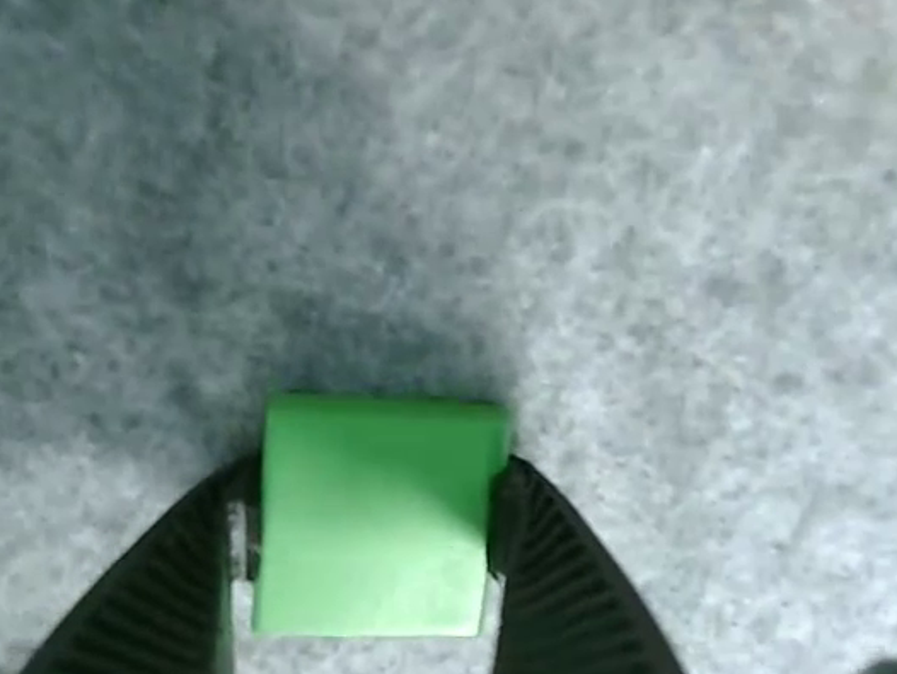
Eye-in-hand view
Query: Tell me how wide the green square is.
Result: 1.3 inches
